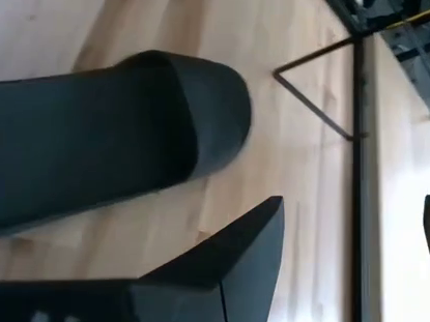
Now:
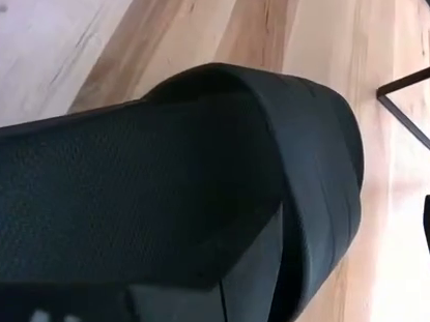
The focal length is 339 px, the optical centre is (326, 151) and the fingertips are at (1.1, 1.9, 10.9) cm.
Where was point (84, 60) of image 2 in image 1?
[74, 46]
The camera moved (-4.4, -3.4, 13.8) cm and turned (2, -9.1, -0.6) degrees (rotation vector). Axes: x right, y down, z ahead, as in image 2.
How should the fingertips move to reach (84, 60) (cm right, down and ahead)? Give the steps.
Match in image 1: (74, 46)
Lens distortion: small
Without the rotation = (74, 46) rotated by (-2, 9.1, 0.6) degrees = (152, 66)
Parallax in x = 152 − 84 = 68 px
Pixels from centre = 152 − 326 = -174 px
Depth = (focal length × move right − pixels from centre × move ahead) ÷ parallax = (339 × (-4.4) − (-174) × 13.8) ÷ 68 = (-1491.6 − (-2401.2)) ÷ 68 = 909.6 ÷ 68 = 13.4 cm
Right of the camera = (x − centre x) × depth ÷ focal length = (84 − 326) × 13.4 ÷ 339 = -9.6 cm
Down from the camera = (y − centre y) × depth ÷ focal length = (60 − 151) × 13.4 ÷ 339 = -3.6 cm
From the fingertips = (right, down, depth) − fingertips = (-9.6, -3.6, 13.4) − (1.1, 1.9, 10.9) = (-10.7, -5.5, 2.5) cm
Would the fingertips close on that exact spot? no
